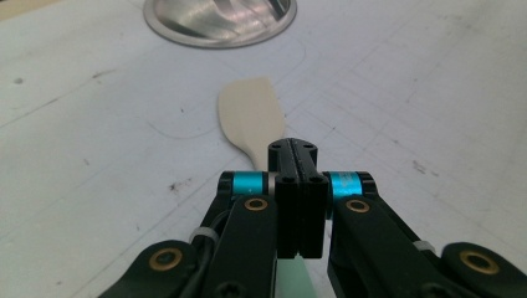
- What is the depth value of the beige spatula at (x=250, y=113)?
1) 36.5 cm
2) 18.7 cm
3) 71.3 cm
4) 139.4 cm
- 2
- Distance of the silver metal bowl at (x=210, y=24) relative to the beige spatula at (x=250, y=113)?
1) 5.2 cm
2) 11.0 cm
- 2
